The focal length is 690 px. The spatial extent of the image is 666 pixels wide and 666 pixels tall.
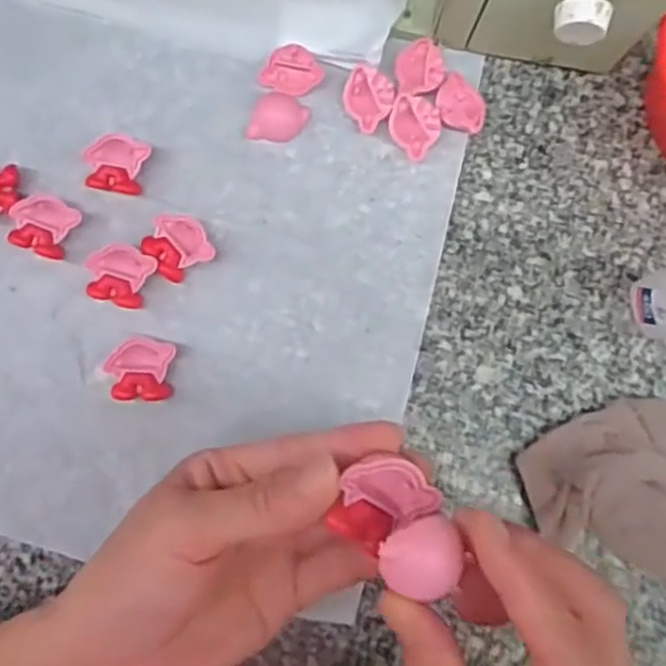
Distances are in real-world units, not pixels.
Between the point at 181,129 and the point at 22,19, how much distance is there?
0.395 feet

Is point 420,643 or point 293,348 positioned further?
point 293,348

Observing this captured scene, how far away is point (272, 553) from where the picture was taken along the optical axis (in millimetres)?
275

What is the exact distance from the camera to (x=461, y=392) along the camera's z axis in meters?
0.392

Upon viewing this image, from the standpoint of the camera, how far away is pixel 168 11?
396mm

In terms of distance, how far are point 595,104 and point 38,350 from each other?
353 mm

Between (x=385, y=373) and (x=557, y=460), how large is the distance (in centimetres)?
9.8

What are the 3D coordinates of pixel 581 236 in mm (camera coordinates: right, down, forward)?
(141, -57, 401)

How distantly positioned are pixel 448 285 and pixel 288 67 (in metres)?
0.156

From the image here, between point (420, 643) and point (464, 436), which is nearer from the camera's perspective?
point (420, 643)

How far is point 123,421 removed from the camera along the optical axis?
382mm

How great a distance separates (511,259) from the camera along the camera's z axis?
0.398m

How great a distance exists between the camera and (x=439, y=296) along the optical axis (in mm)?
395

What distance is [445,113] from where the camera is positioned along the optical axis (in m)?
0.386

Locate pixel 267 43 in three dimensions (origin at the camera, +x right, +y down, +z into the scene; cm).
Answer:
(-3.9, -17.4, 39.5)

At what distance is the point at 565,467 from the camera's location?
0.379 meters

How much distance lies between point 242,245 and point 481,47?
181mm

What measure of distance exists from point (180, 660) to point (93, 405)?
0.167m

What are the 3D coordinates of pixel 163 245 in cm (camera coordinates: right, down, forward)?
(-9.4, -4.9, 37.4)

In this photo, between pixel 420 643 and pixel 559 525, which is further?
pixel 559 525

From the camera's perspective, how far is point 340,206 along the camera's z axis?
394 mm
